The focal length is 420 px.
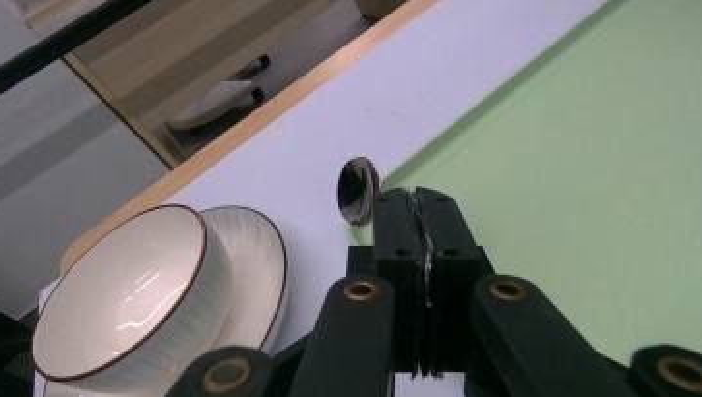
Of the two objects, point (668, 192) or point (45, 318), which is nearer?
point (668, 192)

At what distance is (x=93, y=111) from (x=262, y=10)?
1.921 ft

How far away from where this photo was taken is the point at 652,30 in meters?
0.308

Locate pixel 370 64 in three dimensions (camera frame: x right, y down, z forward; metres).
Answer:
(0.021, -0.144, 0.451)

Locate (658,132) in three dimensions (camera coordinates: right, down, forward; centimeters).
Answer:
(18.7, -4.0, 24.5)

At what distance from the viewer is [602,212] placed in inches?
8.92

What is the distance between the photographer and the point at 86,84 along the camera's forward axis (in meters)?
1.161

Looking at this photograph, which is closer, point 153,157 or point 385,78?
point 385,78

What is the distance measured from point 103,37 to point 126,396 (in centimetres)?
118.9

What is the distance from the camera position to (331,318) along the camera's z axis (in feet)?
0.216

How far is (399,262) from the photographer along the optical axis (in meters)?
0.081

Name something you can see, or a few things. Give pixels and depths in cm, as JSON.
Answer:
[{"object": "spoon", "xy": [358, 190], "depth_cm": 21.2}]

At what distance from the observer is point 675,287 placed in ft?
0.611

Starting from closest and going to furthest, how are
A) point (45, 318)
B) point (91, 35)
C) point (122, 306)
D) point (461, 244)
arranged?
point (461, 244) < point (45, 318) < point (122, 306) < point (91, 35)

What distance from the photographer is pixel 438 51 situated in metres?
0.416

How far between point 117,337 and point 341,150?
215 mm

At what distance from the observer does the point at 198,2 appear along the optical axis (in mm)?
1251

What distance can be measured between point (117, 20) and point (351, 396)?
1.074 meters
